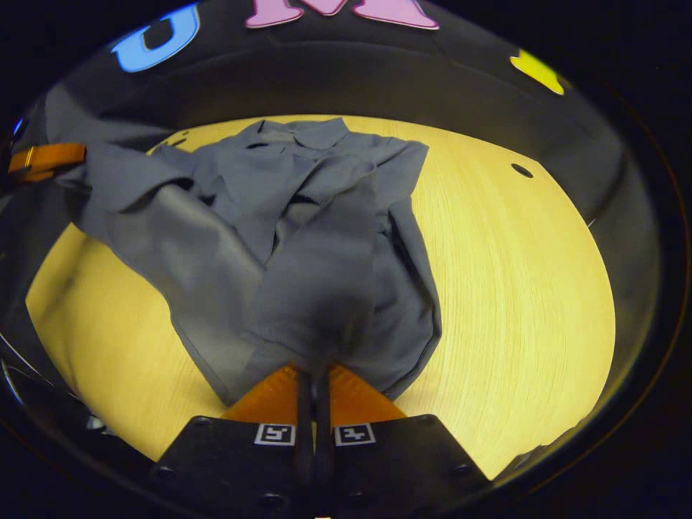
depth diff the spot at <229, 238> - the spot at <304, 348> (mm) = 27
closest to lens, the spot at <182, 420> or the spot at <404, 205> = spot at <182, 420>
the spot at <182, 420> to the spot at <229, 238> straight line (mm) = 176
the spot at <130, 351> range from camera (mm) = 126
